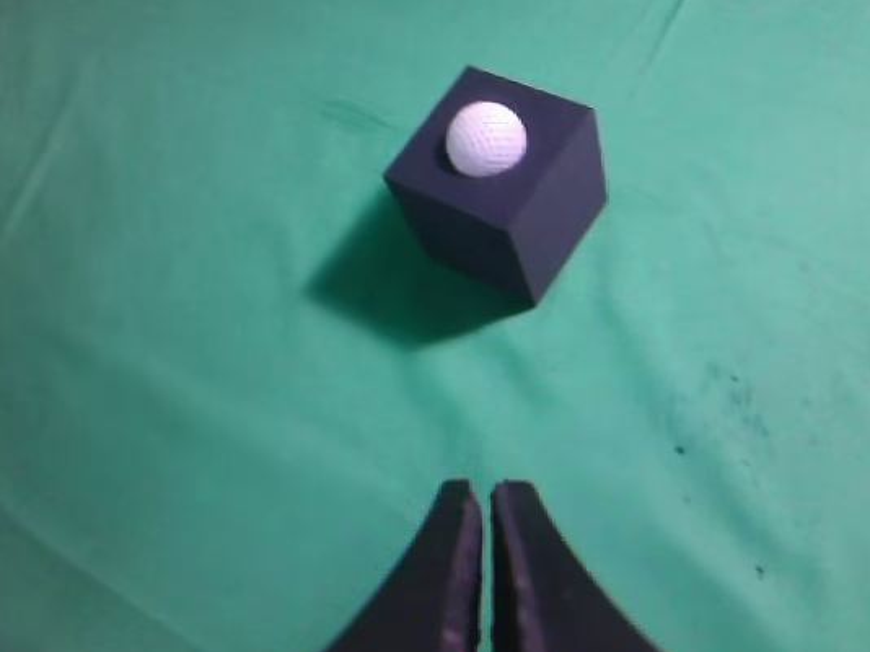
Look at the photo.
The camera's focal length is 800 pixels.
Query: In a smallest-to-largest lineup, would putting the cube at pixel (499, 206) before the ball be a mistake? Answer in JSON.
Result: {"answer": "yes"}
Query: If someone wrote a plus sign in front of their answer for the length of the ball minus the length of the cube at pixel (499, 206), did they err? Answer in JSON.
Result: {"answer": "yes"}
